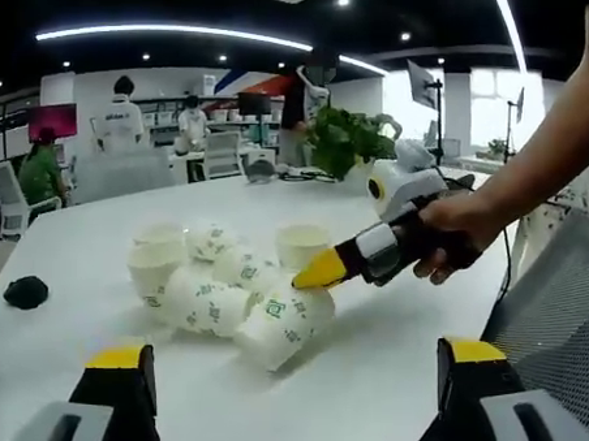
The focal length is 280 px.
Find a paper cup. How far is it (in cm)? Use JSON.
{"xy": [280, 324], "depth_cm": 22.1}
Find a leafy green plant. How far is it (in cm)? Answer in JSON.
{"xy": [344, 138], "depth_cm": 82.1}
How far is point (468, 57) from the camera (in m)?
4.069
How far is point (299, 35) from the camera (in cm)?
419.8
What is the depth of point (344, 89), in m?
6.368
